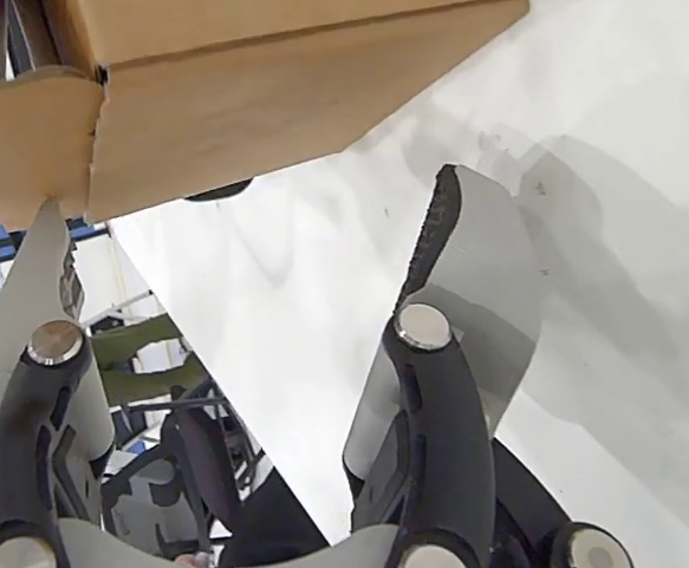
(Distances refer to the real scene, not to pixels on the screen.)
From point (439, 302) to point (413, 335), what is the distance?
0.010 meters

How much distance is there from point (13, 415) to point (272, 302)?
0.656 feet

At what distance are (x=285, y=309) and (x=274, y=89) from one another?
174 mm

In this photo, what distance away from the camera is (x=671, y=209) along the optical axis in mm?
97

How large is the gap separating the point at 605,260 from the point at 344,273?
0.103 meters

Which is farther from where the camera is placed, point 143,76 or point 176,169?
point 176,169

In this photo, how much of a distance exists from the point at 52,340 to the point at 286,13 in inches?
2.47

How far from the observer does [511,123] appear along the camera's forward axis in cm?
11.8

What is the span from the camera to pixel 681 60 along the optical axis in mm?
86

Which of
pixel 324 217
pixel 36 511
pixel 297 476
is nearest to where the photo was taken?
pixel 36 511

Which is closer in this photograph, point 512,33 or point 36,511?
point 36,511

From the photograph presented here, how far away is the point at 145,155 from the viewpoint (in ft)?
0.349

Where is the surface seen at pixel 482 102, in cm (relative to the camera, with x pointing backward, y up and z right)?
(-12.2, 3.8, 2.8)

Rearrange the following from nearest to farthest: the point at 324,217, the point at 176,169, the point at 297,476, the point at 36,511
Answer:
1. the point at 36,511
2. the point at 176,169
3. the point at 324,217
4. the point at 297,476

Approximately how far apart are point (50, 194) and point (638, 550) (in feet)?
0.464

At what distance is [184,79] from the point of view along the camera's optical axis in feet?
0.256

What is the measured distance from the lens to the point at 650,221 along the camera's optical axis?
0.101 metres

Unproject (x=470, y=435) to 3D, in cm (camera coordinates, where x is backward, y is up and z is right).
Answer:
(-7.8, -1.9, 1.5)

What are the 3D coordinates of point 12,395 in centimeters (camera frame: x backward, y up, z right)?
(-7.6, -1.6, -4.7)

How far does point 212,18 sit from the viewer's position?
75 mm

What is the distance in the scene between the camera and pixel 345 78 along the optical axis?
10.2 centimetres

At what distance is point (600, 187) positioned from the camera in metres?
0.106
